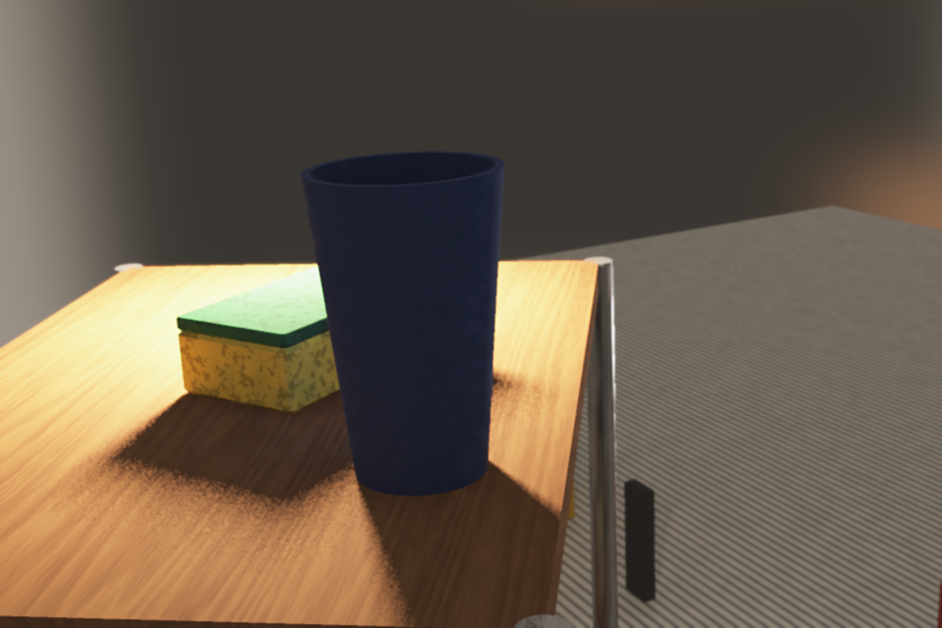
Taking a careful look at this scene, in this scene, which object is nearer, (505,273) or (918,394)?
(505,273)

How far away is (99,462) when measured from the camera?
1.514ft

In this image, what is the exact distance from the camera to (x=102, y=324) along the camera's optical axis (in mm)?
639

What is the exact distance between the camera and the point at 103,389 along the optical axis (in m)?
0.54

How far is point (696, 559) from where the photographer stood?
3.04 m

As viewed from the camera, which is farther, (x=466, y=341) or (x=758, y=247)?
(x=758, y=247)

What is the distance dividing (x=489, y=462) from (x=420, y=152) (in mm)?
112

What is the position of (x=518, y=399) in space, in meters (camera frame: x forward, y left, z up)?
(0.504, -0.019, -0.034)

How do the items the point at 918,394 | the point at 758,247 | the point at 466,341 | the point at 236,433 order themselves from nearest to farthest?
the point at 466,341 < the point at 236,433 < the point at 918,394 < the point at 758,247

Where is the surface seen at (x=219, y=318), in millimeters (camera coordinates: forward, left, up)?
(515, 103, -2)

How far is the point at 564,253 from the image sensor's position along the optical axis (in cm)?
608.0

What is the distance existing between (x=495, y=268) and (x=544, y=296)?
0.24 m

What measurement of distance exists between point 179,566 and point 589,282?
0.34m

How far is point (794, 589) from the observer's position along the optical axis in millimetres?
2877

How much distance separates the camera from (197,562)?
1.250 feet

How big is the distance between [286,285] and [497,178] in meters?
0.19

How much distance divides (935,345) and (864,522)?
59.82 inches

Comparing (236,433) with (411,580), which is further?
(236,433)

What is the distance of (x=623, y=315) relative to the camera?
5.03 metres

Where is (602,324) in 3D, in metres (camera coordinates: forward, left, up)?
(0.719, -0.075, -0.006)

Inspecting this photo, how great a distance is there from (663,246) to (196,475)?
577.9 cm

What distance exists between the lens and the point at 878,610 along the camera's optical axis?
2769 mm

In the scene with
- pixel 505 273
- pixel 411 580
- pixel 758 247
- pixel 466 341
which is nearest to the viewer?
pixel 411 580
